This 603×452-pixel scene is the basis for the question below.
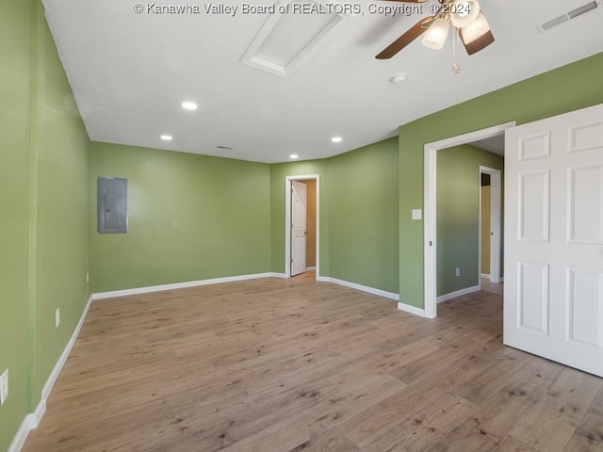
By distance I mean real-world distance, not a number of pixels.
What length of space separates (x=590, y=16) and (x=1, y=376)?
152 inches

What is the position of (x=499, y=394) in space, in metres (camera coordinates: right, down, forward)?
(1.40, 1.18, 1.84)

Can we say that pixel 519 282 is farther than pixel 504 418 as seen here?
Yes

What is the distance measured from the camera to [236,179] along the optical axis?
5.43 meters

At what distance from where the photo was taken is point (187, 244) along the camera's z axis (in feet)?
16.1

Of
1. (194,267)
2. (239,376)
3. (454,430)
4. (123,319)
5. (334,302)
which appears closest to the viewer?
(454,430)

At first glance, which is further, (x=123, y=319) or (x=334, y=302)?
(x=334, y=302)

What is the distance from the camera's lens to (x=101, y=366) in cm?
221

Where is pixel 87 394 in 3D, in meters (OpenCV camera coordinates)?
(-1.52, 1.19, 1.86)

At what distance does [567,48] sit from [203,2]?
2.63 metres

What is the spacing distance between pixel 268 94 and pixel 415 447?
2956mm

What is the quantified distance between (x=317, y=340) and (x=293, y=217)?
341cm

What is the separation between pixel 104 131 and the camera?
146 inches

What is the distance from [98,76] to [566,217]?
416cm

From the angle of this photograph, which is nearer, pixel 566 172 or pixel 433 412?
pixel 433 412

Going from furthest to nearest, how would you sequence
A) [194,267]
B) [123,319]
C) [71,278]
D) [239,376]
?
[194,267] → [123,319] → [71,278] → [239,376]

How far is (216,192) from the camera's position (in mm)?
5211

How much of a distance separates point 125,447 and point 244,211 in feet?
14.5

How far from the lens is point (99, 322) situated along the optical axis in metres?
3.18

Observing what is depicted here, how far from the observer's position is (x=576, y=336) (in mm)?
2119

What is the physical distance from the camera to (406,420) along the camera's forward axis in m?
1.60

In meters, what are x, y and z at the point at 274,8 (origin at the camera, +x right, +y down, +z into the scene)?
(-0.16, -1.33, 1.60)

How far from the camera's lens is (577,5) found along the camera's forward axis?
1.59 m
